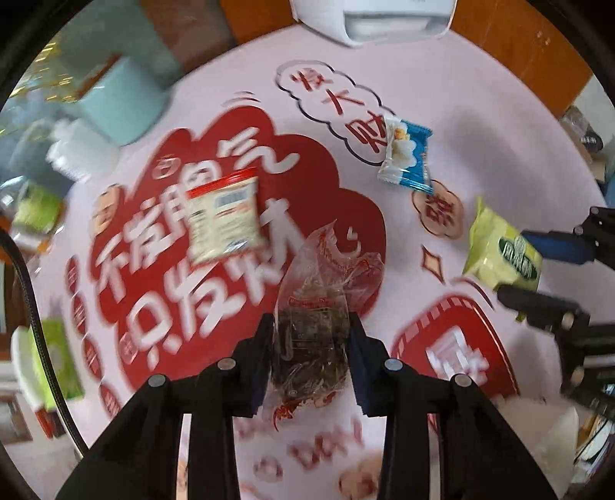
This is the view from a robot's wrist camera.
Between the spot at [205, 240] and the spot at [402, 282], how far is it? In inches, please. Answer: ~6.4 in
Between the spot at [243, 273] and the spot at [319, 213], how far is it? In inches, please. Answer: ~3.2 in
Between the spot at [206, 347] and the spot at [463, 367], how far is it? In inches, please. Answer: ~8.8 in
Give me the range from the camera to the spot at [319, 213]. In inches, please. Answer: ~7.6 in
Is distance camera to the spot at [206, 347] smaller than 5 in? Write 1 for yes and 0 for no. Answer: 0
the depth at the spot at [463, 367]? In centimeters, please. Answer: ~15.3 cm
